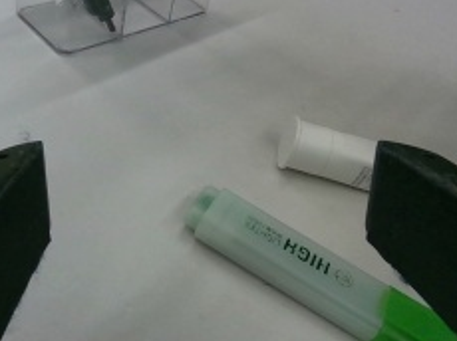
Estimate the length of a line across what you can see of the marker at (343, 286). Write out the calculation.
Physical size ≈ 2.2 cm
Edge pixels: (324, 317), (355, 268)
Size in pixels = √((355 - 324)² + (317 - 268)²) = 58 px
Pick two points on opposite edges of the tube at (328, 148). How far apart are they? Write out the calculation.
Physical size ≈ 2.3 cm
Edge pixels: (321, 177), (334, 131)
Size in pixels = √((334 - 321)² + (177 - 131)²) = 48 px
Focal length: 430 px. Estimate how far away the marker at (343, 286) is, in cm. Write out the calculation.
Distance from the camera = focal length × physical size / size in pixels = 430 × 2.2 / 58 = 16.3 cm
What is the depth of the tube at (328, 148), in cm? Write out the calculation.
Distance from the camera = focal length × physical size / size in pixels = 430 × 2.3 / 48 = 20.6 cm
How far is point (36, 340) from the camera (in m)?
0.140
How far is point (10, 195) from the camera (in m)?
0.077
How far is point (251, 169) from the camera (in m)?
0.215
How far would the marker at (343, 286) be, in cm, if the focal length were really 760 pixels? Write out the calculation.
Distance from the camera = focal length × physical size / size in pixels = 760 × 2.2 / 58 = 28.8 cm
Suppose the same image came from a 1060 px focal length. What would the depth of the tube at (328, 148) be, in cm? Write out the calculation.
Distance from the camera = focal length × physical size / size in pixels = 1060 × 2.3 / 48 = 50.8 cm
